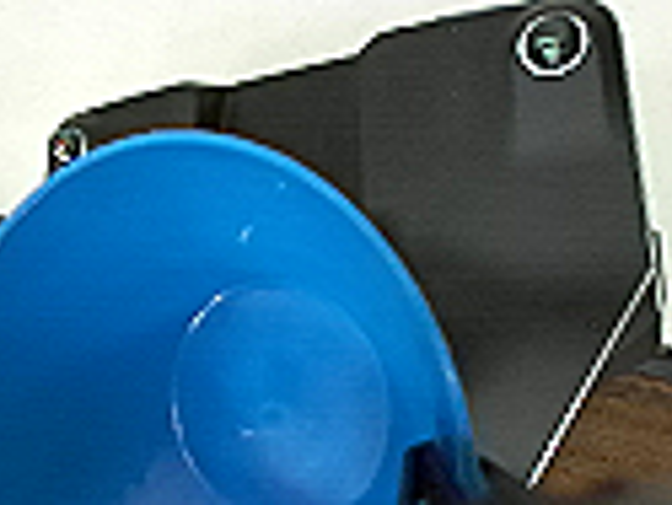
Q1. Work out whether the spot at pixel [626, 255] or the spot at pixel [362, 453] is the more distant one. Tell me briefly.
A1. the spot at pixel [626, 255]

Q2. how far is it the spot at pixel [255, 400] to the spot at pixel [626, 255]
Tell me briefly.
A2. Straight line: 0.311 meters.

Q3. How far off is the spot at pixel [255, 400] from whoever took this picture? Tell me briefly.
A3. About 0.182 meters from the camera.

